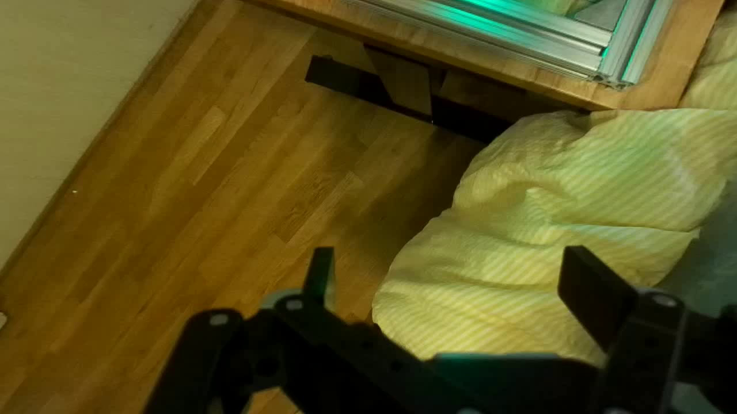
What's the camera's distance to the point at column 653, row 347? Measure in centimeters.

9.0

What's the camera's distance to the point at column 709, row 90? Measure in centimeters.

39.2

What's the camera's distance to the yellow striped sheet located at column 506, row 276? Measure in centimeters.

43.4

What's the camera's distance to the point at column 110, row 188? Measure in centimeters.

143.0

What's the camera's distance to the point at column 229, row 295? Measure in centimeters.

135.8

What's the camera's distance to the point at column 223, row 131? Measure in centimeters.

134.5

